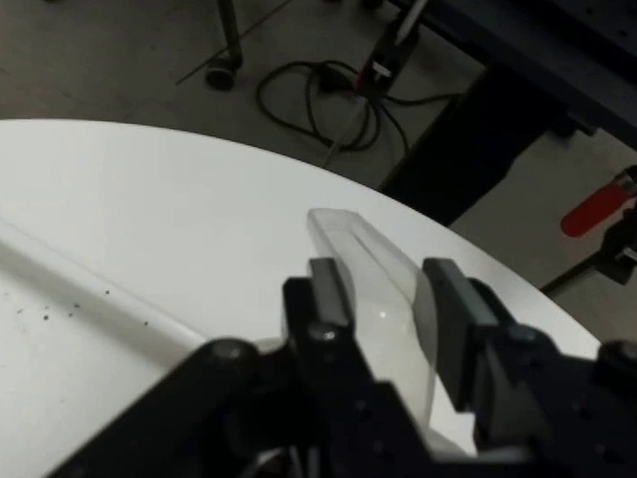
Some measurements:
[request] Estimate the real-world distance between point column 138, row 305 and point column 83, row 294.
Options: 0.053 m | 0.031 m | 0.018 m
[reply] 0.031 m
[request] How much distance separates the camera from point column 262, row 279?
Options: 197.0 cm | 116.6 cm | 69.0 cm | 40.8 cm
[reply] 40.8 cm
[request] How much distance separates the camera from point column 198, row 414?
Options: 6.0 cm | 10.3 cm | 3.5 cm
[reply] 10.3 cm
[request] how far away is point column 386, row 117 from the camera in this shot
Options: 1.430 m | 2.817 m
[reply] 1.430 m
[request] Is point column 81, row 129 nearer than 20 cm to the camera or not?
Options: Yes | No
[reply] No
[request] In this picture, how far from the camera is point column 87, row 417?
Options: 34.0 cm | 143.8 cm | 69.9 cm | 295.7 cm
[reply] 34.0 cm
